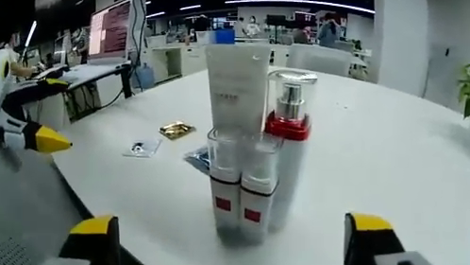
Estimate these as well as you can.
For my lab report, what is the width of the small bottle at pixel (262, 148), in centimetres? 3.0 cm
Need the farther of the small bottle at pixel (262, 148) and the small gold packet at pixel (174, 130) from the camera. the small gold packet
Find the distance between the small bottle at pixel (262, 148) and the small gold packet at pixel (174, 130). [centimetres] 31.5 cm
